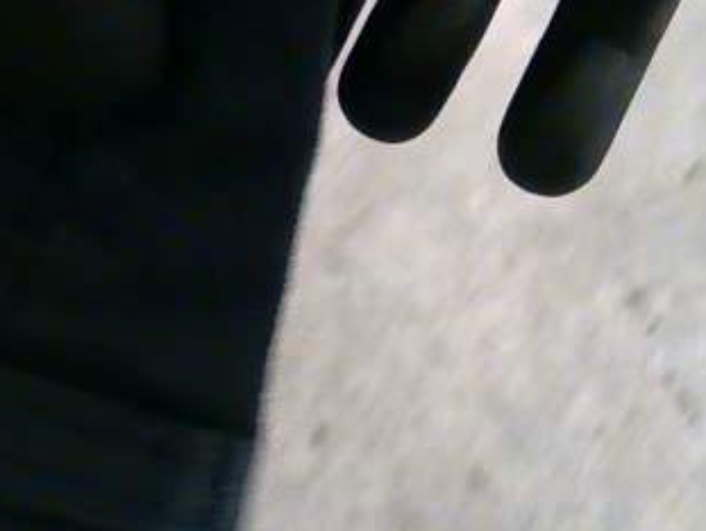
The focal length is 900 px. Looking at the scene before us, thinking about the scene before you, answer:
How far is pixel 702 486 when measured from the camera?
25.59 inches

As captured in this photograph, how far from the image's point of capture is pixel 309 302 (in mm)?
587

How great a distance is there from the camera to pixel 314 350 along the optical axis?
22.85 inches

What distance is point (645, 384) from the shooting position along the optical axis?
656 mm

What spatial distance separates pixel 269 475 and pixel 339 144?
0.741 ft

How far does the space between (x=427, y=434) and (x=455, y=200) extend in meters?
0.164

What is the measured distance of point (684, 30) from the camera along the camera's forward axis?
757 millimetres

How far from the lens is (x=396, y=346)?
60.0cm

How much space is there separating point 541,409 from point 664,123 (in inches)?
10.31

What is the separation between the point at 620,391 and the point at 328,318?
0.215 metres

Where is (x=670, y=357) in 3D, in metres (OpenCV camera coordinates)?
(0.225, 0.064, 0.669)

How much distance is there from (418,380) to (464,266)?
0.288ft

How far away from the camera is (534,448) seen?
0.615 meters

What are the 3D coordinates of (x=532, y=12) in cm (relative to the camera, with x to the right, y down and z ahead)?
(14.3, -20.2, 71.1)

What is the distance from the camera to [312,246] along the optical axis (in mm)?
598

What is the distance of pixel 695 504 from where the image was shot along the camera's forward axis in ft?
2.113

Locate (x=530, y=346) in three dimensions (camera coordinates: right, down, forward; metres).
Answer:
(0.120, 0.054, 0.634)

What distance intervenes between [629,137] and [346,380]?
1.017ft
